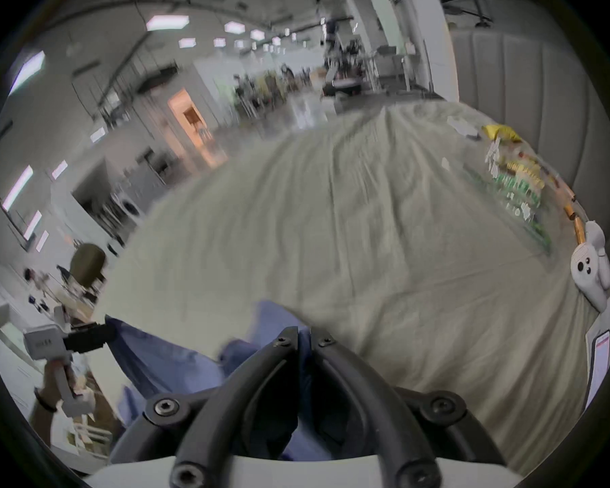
How far is the spot at (376, 86) from me, looking through this camera in m? Reply in plain English. Along the camera's viewing axis, the spot at (376, 86) is 2.49 m out.
I'd like the distance from the camera to the spot at (193, 141). Give it in m. Reply in plain English. The spot at (193, 141) sits 4.99 m from the camera.
What depth would a depth sensor at the camera report for the spot at (271, 202) in m? Reply in plain English. From the look of it, the spot at (271, 202) is 0.42 m from the camera.
From this vantage point, how far off is the spot at (228, 116) in m? Reply in plain English. The range from the camera to the spot at (228, 116) is 4.65 m.
Pick the nearer of the spot at (189, 263) and the spot at (207, 128). Reply in plain English. Comparing how far the spot at (189, 263) and the spot at (207, 128) are from the camera, the nearer is the spot at (189, 263).
Depth estimate for the spot at (419, 194), please. Give it in m. Reply in plain English. The range from the camera to the spot at (419, 194) is 0.28 m.
